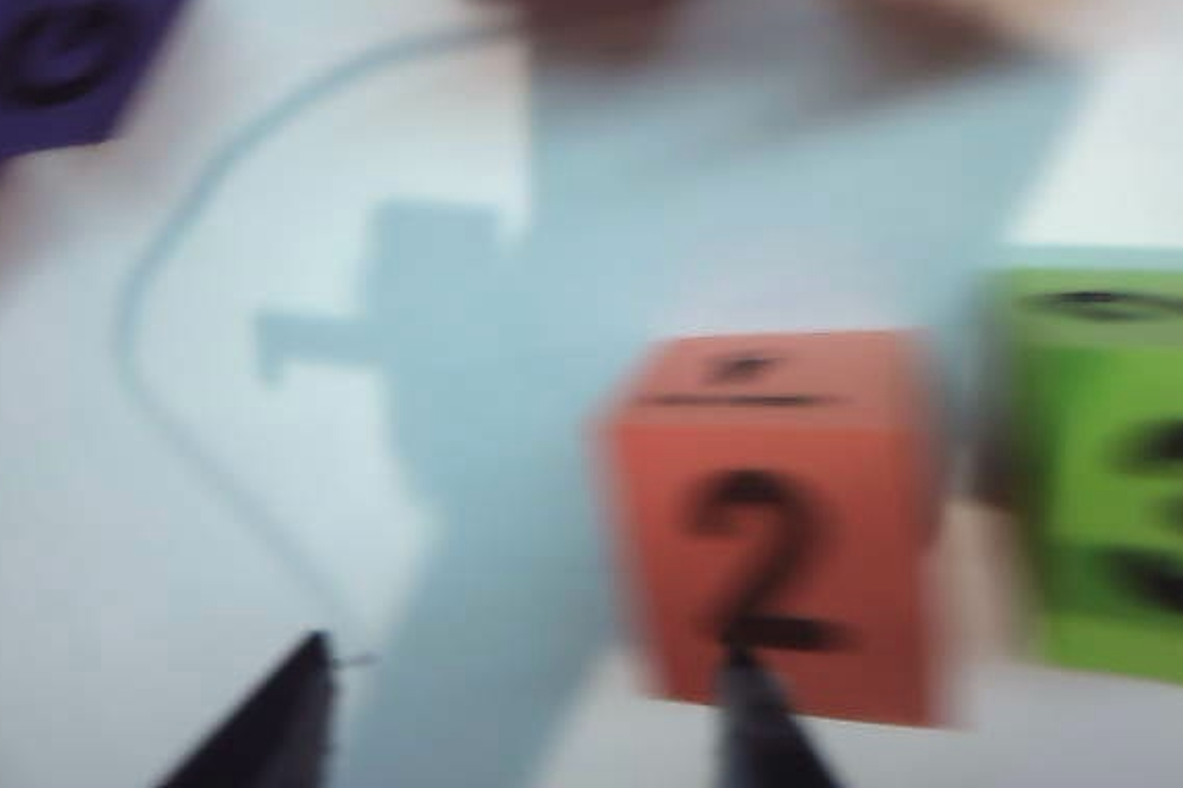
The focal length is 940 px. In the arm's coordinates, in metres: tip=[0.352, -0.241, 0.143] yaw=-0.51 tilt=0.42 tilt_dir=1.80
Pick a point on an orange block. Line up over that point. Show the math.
Orange block: pixel (770, 456)
Spot straight below the gripper: (661, 465)
Error right in the image ≈ 0.016 m
Error up in the image ≈ 0.003 m
Image right, in the arm's axes = (cos(yaw), sin(yaw)) = (cos(-0.51), sin(-0.51)) = (0.873, -0.488)
Image up, in the arm's axes = (-sin(yaw), cos(yaw)) = (0.488, 0.873)
Move = error right × image right + error up × image up = 0.016 × (0.873, -0.488) + 0.003 × (0.488, 0.873) = (0.015, -0.005) m
New position = tip + move = (0.352, -0.241) + (0.015, -0.005) = (0.367, -0.246) m
Length of the move = √(0.015² + (-0.005)²) = 0.016 m
Already lined up (within 0.02 m)? 0.016 < 0.02, so yes
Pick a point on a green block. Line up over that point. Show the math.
Green block: pixel (1132, 365)
Spot straight below the gripper: (661, 465)
Error right in the image ≈ 0.064 m
Error up in the image ≈ 0.023 m
Image right, in the arm's axes = (cos(yaw), sin(yaw)) = (cos(-0.51), sin(-0.51)) = (0.873, -0.488)
Image up, in the arm's axes = (-sin(yaw), cos(yaw)) = (0.488, 0.873)
Move = error right × image right + error up × image up = 0.064 × (0.873, -0.488) + 0.023 × (0.488, 0.873) = (0.067, -0.011) m
New position = tip + move = (0.352, -0.241) + (0.067, -0.011) = (0.419, -0.252) m
Length of the move = √(0.067² + (-0.011)²) = 0.068 m
Already lined up (within 0.02 m)? 0.068 ≥ 0.02, so no
